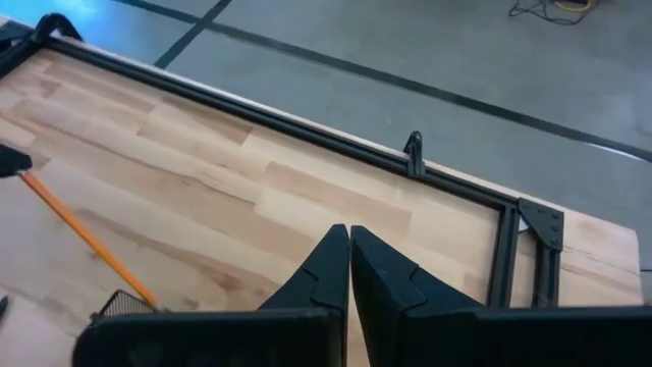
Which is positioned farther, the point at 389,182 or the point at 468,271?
the point at 389,182

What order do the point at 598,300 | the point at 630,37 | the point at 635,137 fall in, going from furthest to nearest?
the point at 630,37 > the point at 635,137 > the point at 598,300

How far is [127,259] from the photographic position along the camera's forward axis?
16.79 inches

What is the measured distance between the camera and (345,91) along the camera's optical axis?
190.4cm

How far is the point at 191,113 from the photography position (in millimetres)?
553

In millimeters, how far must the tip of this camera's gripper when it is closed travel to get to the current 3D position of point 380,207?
376

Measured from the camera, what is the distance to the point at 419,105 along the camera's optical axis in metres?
1.88

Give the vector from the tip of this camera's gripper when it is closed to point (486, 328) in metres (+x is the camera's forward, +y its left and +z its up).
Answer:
(-0.072, -0.008, 0.002)

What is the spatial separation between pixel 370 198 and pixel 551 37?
2.52 meters

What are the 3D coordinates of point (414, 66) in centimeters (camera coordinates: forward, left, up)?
(204.2, -55.7, 71.3)

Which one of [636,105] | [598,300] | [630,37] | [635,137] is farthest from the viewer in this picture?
[630,37]

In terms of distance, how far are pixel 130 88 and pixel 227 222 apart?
0.32 metres

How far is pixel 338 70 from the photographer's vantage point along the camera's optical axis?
6.524 feet

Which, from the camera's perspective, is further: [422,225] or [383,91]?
[383,91]

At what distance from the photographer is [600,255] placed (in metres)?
0.45

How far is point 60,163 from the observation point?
0.50 m

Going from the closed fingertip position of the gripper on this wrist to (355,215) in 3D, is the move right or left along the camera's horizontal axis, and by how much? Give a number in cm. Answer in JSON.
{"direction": "right", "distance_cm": 3.4}

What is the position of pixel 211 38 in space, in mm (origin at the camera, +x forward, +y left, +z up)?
(2088, 709, 911)

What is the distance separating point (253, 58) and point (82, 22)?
116.8 centimetres

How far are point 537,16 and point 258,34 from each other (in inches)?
77.89

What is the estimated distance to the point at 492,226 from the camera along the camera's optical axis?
0.47 meters

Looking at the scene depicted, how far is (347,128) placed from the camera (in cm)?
175.7

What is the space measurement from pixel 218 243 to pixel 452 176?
34.6 centimetres

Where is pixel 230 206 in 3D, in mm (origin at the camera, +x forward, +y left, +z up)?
(470, 131, -34)

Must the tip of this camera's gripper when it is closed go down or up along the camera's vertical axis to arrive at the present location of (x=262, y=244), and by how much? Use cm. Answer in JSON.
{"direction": "down", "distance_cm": 6.4}

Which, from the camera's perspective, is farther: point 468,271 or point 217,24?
point 217,24

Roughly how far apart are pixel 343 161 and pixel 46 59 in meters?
0.58
